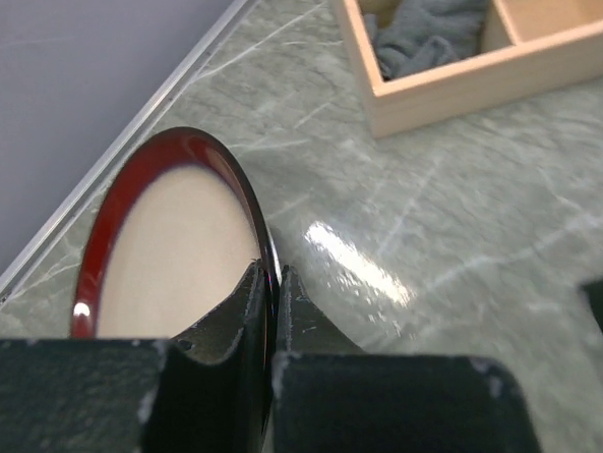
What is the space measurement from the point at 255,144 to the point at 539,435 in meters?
0.244

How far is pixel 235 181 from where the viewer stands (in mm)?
173

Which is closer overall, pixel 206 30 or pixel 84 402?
pixel 84 402

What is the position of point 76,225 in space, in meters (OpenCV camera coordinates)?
(-0.168, -0.001, 0.293)

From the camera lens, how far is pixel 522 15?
0.266 metres

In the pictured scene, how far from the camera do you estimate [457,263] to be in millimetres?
241

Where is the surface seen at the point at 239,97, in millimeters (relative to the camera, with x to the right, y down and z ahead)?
(-46, -96, 295)

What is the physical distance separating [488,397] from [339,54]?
0.958 ft

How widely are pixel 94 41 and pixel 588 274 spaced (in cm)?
35.3

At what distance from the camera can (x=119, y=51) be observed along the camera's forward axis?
0.974 ft

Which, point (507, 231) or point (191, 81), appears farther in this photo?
point (191, 81)

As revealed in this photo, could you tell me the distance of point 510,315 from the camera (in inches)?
9.02

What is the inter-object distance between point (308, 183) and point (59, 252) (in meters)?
0.192

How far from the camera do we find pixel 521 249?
0.777ft

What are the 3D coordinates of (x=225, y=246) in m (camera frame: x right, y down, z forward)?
(-0.037, 0.010, 0.195)

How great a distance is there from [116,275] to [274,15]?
0.741 ft

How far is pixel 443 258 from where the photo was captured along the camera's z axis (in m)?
0.243

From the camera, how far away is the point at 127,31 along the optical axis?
0.960ft

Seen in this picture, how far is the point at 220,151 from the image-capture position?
0.181m

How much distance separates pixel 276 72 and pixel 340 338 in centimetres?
25.4

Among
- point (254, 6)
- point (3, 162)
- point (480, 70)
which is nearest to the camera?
point (480, 70)

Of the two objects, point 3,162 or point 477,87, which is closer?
point 477,87

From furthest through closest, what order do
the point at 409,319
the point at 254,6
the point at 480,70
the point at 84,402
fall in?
the point at 254,6, the point at 409,319, the point at 480,70, the point at 84,402
